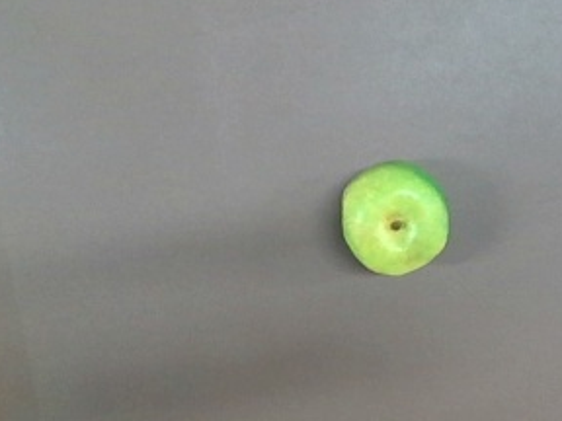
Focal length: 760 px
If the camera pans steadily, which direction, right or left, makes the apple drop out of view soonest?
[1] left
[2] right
[1] left
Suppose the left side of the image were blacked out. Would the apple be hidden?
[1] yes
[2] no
[2] no
